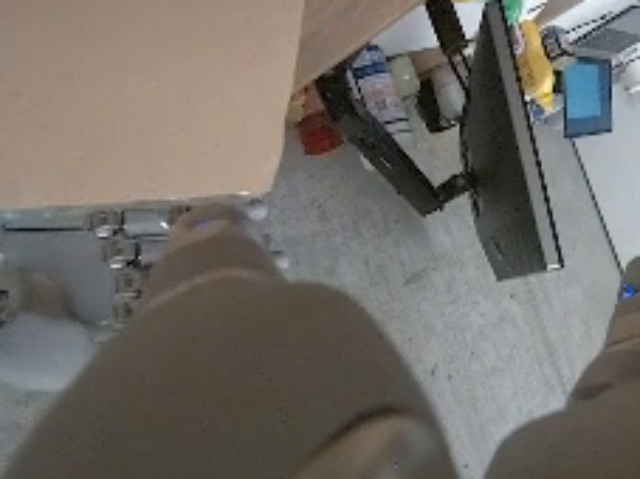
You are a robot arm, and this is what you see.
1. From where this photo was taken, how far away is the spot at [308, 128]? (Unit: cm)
About 130.3 cm from the camera.
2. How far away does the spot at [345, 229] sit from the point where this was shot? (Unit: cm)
The spot at [345, 229] sits about 134.9 cm away.
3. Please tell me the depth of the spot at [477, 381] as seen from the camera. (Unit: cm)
It's roughly 146.9 cm from the lens.
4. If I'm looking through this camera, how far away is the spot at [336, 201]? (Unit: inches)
Its depth is about 53.6 in.
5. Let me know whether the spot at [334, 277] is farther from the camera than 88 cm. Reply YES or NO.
YES
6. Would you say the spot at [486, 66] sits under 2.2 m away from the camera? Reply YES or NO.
YES
